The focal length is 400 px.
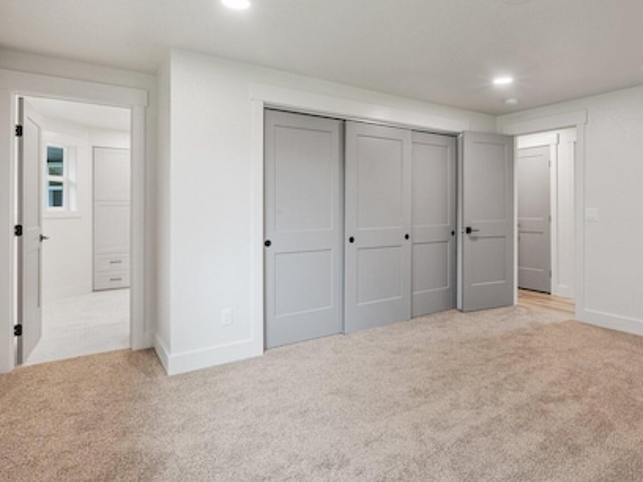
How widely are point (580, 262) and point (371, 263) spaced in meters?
2.24

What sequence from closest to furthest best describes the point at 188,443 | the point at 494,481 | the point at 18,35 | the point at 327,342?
the point at 494,481 < the point at 188,443 < the point at 18,35 < the point at 327,342

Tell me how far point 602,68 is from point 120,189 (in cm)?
625

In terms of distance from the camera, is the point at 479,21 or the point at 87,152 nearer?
the point at 479,21

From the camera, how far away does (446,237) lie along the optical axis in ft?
15.2

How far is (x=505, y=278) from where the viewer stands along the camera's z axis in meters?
4.83

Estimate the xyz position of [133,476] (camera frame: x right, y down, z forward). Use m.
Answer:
(-0.82, 1.04, 1.98)

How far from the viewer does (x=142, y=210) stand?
362 cm

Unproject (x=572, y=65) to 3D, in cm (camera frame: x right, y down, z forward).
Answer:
(205, -143, 300)

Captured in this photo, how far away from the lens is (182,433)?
7.59 ft

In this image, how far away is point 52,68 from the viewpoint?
3.26 metres

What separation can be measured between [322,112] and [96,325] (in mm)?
3203

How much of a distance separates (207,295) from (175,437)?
3.73ft

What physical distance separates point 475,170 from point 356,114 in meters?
1.70

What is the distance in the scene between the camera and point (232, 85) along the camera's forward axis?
10.5 feet

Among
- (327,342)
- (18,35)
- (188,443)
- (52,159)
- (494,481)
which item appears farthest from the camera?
(52,159)

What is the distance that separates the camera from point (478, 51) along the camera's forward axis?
280cm

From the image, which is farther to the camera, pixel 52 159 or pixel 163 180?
pixel 52 159

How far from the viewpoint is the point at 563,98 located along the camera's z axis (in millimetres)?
3946

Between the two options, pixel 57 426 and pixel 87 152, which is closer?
pixel 57 426

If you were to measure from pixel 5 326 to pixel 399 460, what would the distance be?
303 centimetres

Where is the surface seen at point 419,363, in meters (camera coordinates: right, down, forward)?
(0.78, 0.94, 3.14)

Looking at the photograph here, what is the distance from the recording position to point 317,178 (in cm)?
374
